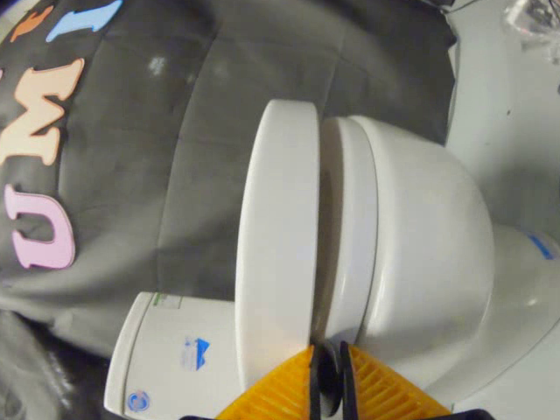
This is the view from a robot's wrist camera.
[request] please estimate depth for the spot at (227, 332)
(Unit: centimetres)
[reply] 46.3 centimetres
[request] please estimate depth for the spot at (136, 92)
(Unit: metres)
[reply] 0.611 metres
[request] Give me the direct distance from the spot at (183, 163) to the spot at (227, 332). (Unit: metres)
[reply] 0.448 metres
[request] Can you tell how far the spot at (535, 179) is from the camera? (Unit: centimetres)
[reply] 33.3 centimetres
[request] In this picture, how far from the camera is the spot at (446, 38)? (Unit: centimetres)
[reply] 57.3 centimetres
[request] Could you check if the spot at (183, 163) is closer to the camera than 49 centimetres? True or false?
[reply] False
